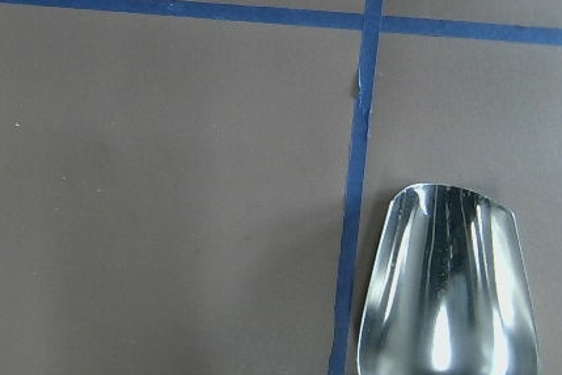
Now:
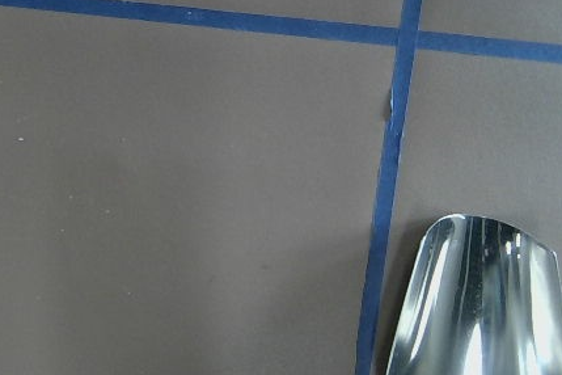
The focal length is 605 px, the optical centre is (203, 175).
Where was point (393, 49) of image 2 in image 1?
[359, 32]
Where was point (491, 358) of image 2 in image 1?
[459, 317]
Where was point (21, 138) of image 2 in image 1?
[18, 124]
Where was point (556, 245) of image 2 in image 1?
[515, 208]
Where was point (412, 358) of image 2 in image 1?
[385, 320]
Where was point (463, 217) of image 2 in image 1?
[427, 186]
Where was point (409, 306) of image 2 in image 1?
[379, 272]
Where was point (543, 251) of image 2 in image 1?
[502, 213]
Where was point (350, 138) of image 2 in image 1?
[322, 116]
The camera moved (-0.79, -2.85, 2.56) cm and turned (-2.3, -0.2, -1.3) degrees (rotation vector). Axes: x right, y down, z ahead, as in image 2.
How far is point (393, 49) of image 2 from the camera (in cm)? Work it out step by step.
In image 1: (359, 32)
Lens distortion: small
Without the rotation = (359, 32) rotated by (2.3, 0.2, 1.3) degrees = (366, 10)
Parallax in y = 10 − 49 = -39 px
Pixels from centre = 10 − 175 = -165 px
Depth = (focal length × move down − pixels from centre × move ahead) ÷ parallax = (605 × (-2.85) − (-165) × 2.56) ÷ (-39) = (-1724.25 − (-422.4)) ÷ (-39) = -1301.85 ÷ (-39) = 33.4 cm
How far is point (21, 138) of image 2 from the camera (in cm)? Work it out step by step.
In image 1: (18, 124)
Lens distortion: small
Without the rotation = (18, 124) rotated by (2.3, 0.2, 1.3) degrees = (21, 95)
Parallax in y = 95 − 138 = -43 px
Pixels from centre = 95 − 175 = -80 px
Depth = (focal length × move down − pixels from centre × move ahead) ÷ parallax = (605 × (-2.85) − (-80) × 2.56) ÷ (-43) = (-1724.25 − (-204.8)) ÷ (-43) = -1519.45 ÷ (-43) = 35.3 cm
